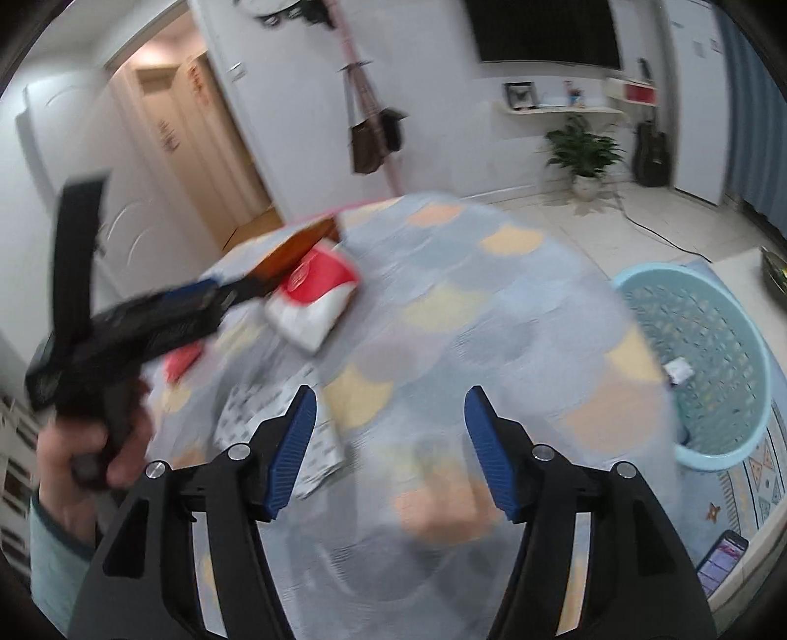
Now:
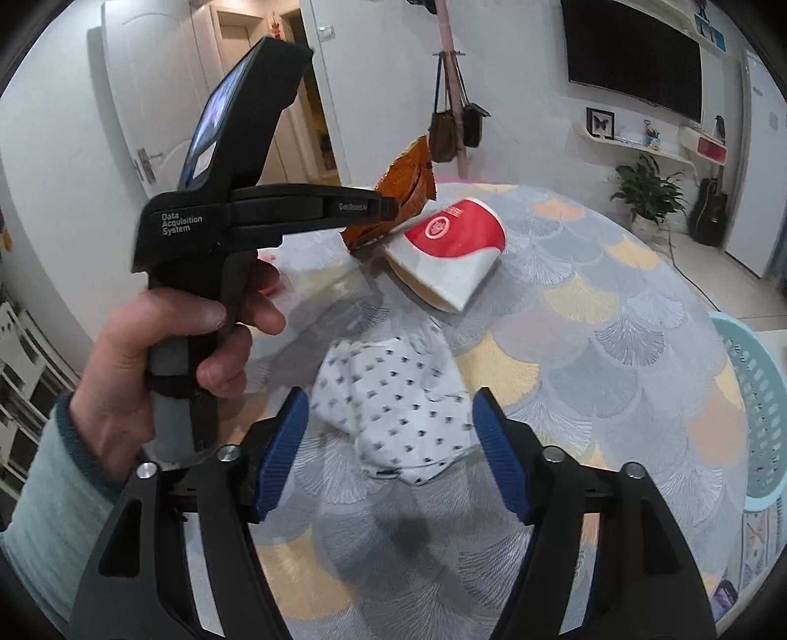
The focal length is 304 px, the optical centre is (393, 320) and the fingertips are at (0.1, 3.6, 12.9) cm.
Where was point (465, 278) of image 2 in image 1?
[316, 320]
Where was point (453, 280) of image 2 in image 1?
[308, 325]
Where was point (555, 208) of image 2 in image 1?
[431, 214]
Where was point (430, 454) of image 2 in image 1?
[307, 473]
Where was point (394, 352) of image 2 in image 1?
[281, 394]
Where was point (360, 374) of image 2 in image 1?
[252, 417]
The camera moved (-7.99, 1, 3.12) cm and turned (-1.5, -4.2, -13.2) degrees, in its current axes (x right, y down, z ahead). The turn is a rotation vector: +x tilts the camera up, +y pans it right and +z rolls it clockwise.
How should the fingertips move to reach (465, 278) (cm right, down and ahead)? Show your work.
In image 1: (316, 320)
Lens distortion: small
With the camera's turn undone = (316, 320) rotated by (1.5, 4.2, 13.2) degrees = (342, 297)
Shift in x = 342 - 465 = -123 px
Pixels from centre = 342 - 393 = -51 px
Depth = (focal length · move right - pixels from centre · move ahead) / shift = (304 · (-7.99) - (-51) · 3.12) / (-123) = (-2428.96 - (-159.12)) / (-123) = -2269.84 / (-123) = 18.5 cm
Right of the camera = (x - centre x) · depth / focal length = (465 - 393) · 18.5 / 304 = 4.4 cm
Down from the camera = (y - centre y) · depth / focal length = (278 - 320) · 18.5 / 304 = -2.6 cm
Offset = (right, down, depth) - fingertips = (4.4, -2.6, 18.5) - (0.1, 3.6, 12.9) = (4.3, -6.2, 5.6) cm
Between the fingers? no
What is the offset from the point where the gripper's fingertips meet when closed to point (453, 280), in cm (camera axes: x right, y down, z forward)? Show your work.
In image 1: (308, 325)
Lens distortion: small
With the camera's turn undone = (308, 325) rotated by (1.5, 4.2, 13.2) degrees = (333, 300)
Shift in x = 333 - 453 = -120 px
Pixels from centre = 333 - 393 = -60 px
Depth = (focal length · move right - pixels from centre · move ahead) / shift = (304 · (-7.99) - (-60) · 3.12) / (-120) = (-2428.96 - (-187.2)) / (-120) = -2241.76 / (-120) = 18.7 cm
Right of the camera = (x - centre x) · depth / focal length = (453 - 393) · 18.7 / 304 = 3.7 cm
Down from the camera = (y - centre y) · depth / focal length = (280 - 320) · 18.7 / 304 = -2.5 cm
Offset = (right, down, depth) - fingertips = (3.7, -2.5, 18.7) - (0.1, 3.6, 12.9) = (3.6, -6.1, 5.8) cm
Between the fingers? no
